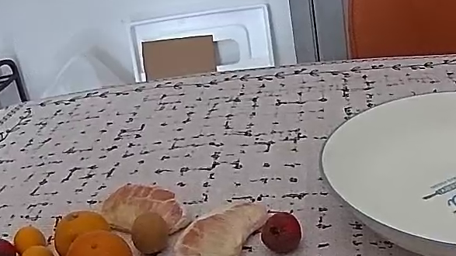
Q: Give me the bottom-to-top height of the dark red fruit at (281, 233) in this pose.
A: 0.7 in
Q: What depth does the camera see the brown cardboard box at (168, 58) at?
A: 71.7 in
